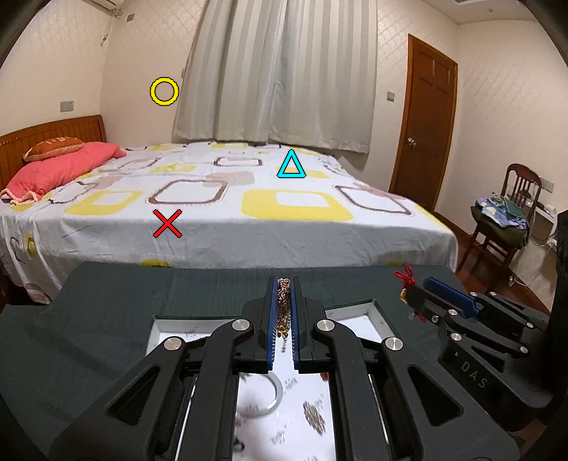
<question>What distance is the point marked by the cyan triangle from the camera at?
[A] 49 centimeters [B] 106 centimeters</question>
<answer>B</answer>
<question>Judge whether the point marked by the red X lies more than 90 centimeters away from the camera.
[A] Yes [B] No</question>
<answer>B</answer>
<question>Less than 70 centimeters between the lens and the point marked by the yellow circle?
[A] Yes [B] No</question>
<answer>B</answer>
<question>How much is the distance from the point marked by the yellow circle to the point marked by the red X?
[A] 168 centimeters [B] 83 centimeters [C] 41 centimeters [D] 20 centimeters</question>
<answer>A</answer>
